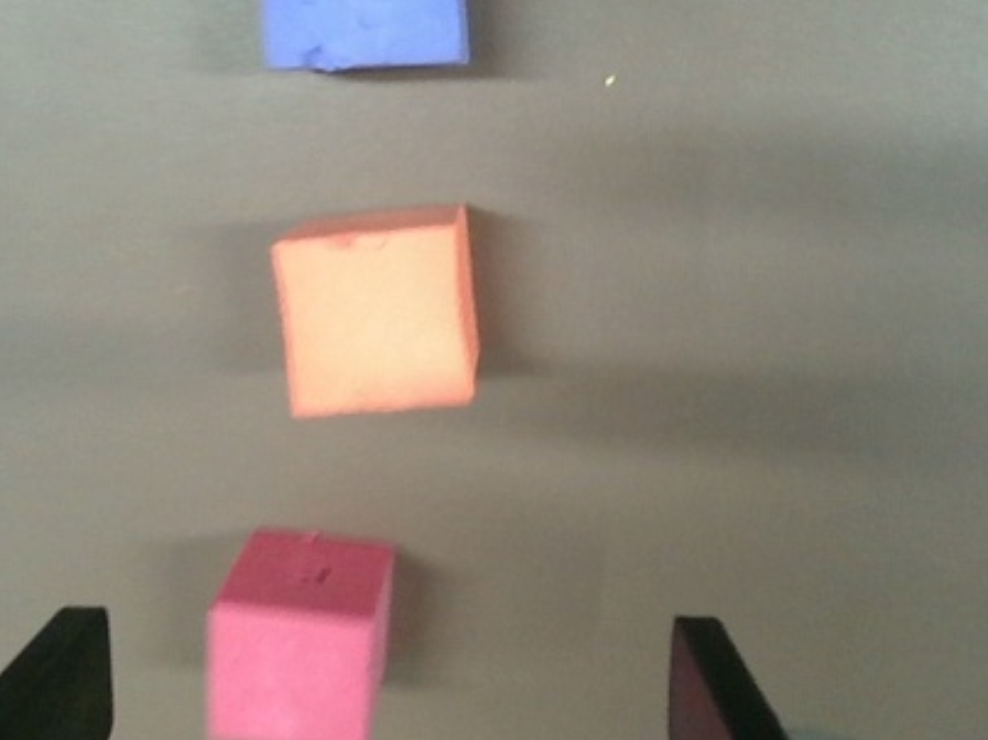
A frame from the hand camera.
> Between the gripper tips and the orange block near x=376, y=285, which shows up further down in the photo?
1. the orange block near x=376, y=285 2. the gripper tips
2.
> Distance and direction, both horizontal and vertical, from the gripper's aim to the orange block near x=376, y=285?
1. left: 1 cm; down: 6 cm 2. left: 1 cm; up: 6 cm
2.
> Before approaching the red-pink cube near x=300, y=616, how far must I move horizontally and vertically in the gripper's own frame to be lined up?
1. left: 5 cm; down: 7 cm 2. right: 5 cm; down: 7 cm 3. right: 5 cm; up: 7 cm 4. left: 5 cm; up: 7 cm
1.
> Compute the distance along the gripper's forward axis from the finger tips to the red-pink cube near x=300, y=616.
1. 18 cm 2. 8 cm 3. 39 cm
1.
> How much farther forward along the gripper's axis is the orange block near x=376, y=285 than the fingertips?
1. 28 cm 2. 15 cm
2.
